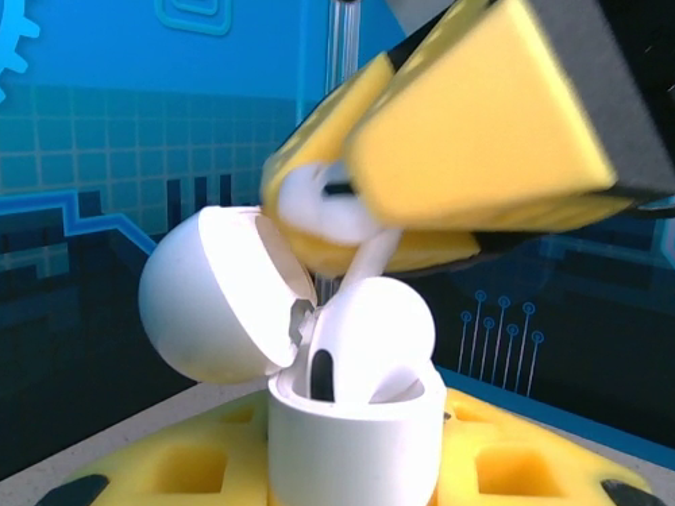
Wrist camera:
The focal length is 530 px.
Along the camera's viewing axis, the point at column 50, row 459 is five hundred ninety-two millimetres out.
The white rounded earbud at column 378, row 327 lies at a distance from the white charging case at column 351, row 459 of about fifteen millimetres.
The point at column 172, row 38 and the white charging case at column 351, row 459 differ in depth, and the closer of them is the white charging case at column 351, row 459.
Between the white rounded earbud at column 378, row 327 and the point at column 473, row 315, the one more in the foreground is the white rounded earbud at column 378, row 327.
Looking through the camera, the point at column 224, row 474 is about sixty-eight millimetres away.
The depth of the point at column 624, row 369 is six hundred ninety-four millimetres.
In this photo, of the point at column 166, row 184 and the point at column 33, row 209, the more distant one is the point at column 166, row 184.
